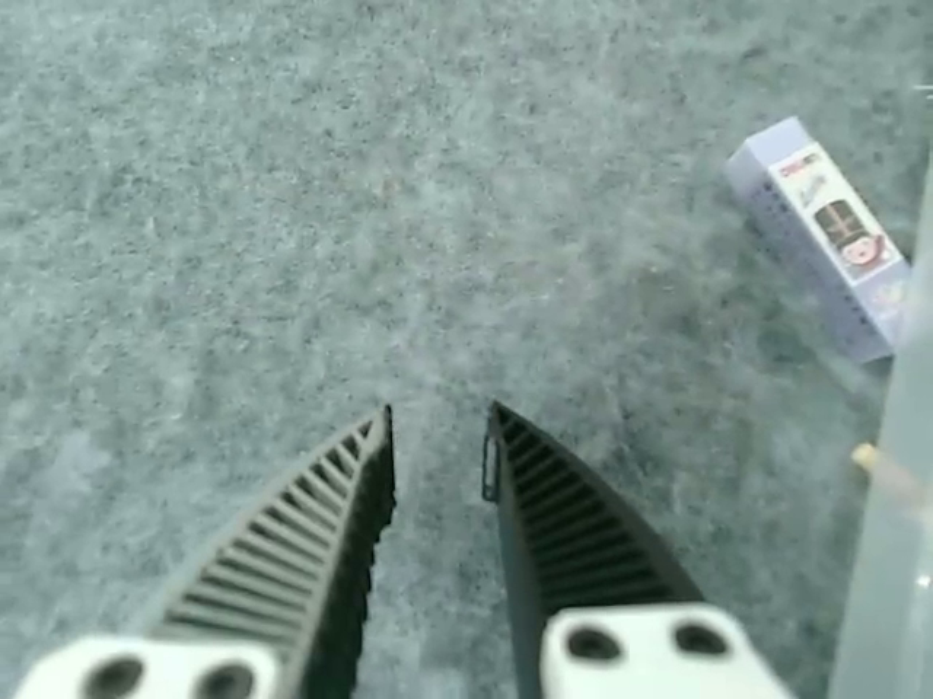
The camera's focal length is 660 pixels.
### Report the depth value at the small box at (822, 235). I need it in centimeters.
16.1

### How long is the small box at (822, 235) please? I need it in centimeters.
6.1

